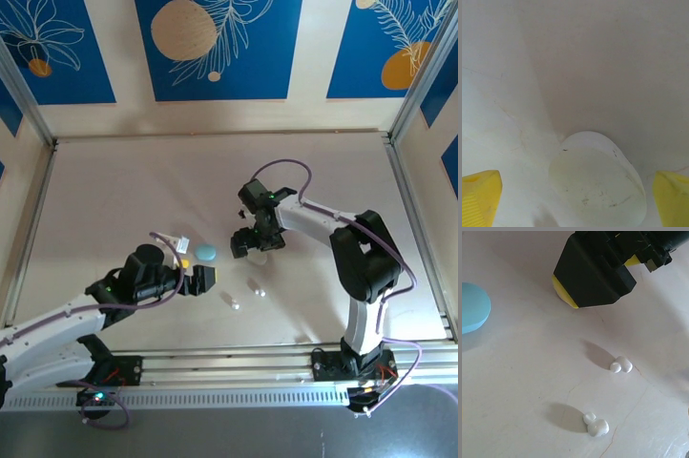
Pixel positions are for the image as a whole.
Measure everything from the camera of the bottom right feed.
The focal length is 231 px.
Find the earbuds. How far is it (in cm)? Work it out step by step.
Position in the image: (620, 365)
Opposite edges: (610, 364), (632, 364)
Size in the image = 632 - 610 = 22 px
Real size ≈ 2.5 cm
Depth = focal length * real size / size in the image = 231 * 2.5 / 22 = 26.2 cm
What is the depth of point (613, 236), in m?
0.168
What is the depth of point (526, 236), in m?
0.284
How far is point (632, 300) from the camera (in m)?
0.340
